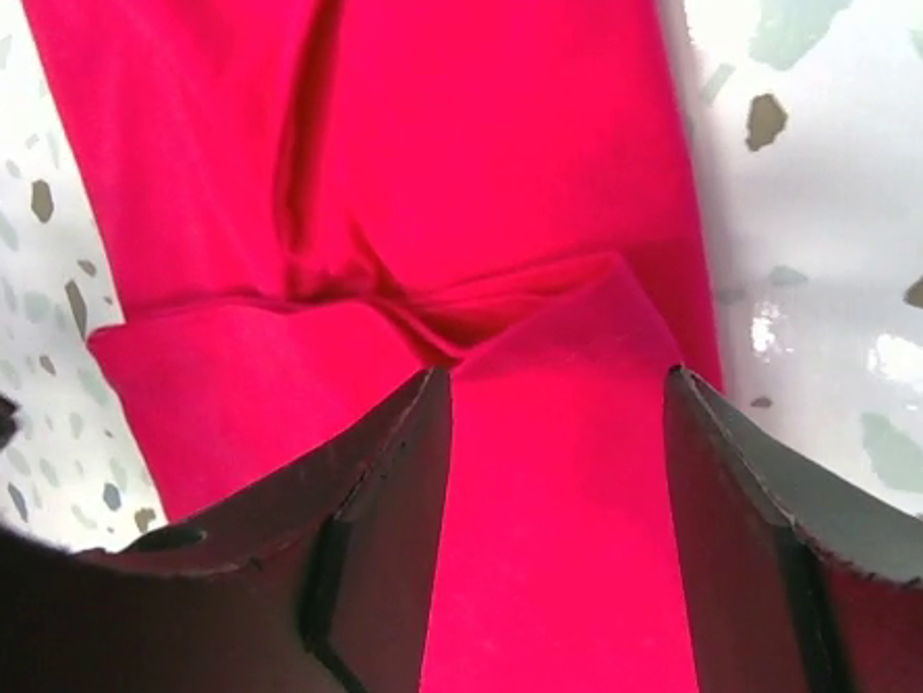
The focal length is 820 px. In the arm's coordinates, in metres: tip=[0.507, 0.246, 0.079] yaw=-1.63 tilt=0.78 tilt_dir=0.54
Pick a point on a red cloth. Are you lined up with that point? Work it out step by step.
Red cloth: pixel (345, 23)
Spot straight below the gripper: (660, 314)
Offset right in the image ≈ -0.091 m
Offset up in the image ≈ 0.068 m
Image right, in the arm's axes = (cos(yaw), sin(yaw)) = (cos(-1.63), sin(-1.63)) = (-0.059, -0.998)
Image up, in the arm's axes = (-sin(yaw), cos(yaw)) = (0.998, -0.059)
Move = offset right · image right + offset up · image up = -0.091 · (-0.059, -0.998) + 0.068 · (0.998, -0.059) = (0.073, 0.087) m
Target = tip + move = (0.507, 0.246) + (0.073, 0.087) = (0.580, 0.333) m
Distance to move = √(0.073² + 0.087²) = 0.114 m
Lined up (within 0.02 m)? 0.114 ≥ 0.02, so no
